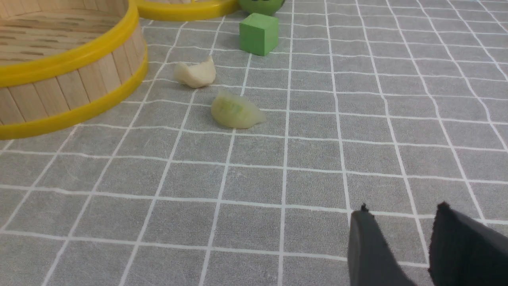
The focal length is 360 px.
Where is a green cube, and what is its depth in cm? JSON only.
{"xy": [258, 33], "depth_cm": 42.9}
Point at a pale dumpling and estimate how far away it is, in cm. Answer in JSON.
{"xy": [195, 72], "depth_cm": 37.2}
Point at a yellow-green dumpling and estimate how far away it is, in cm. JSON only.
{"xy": [235, 112], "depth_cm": 33.2}
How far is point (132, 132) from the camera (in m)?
0.34
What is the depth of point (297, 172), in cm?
30.1
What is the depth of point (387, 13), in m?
0.54
